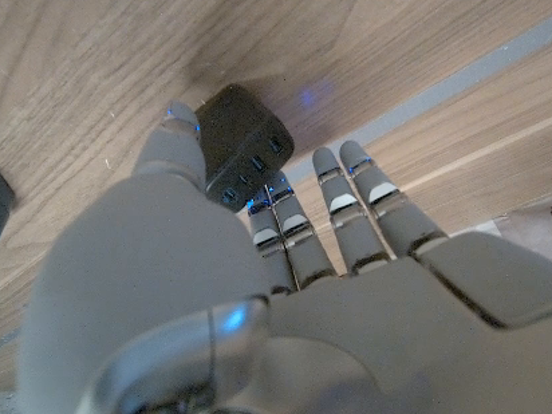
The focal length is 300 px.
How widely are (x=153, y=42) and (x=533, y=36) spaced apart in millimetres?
219

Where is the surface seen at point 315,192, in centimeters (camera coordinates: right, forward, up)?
(3.7, 27.5, 1.3)

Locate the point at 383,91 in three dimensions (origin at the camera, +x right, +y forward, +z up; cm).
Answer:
(7.0, 19.3, 6.9)

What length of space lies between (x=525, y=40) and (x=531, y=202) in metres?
0.27

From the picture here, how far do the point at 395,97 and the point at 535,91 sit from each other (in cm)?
11.2

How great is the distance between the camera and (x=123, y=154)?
20.0 centimetres

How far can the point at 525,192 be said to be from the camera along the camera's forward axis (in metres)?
0.35

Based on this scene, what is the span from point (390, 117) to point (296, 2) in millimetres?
105

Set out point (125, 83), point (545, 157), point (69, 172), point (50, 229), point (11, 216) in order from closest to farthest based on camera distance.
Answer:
point (125, 83), point (69, 172), point (11, 216), point (50, 229), point (545, 157)

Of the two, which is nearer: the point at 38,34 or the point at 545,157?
the point at 38,34

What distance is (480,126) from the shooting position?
0.24 m

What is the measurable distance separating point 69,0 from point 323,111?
140 mm

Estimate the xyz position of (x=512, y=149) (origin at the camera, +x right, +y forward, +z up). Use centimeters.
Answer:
(21.7, 26.9, 4.9)

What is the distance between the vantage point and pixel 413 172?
27.3 cm

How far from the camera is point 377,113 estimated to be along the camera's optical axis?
0.677ft

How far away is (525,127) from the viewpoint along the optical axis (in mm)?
248

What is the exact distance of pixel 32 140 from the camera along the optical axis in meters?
0.18

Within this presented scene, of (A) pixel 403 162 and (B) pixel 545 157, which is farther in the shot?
(B) pixel 545 157

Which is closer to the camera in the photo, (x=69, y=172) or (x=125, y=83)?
(x=125, y=83)

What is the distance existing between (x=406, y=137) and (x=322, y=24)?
11.9 cm

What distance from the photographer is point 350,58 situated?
0.17 m

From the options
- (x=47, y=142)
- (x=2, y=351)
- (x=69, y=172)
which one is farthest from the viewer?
(x=2, y=351)

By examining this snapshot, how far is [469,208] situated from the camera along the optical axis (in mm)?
356
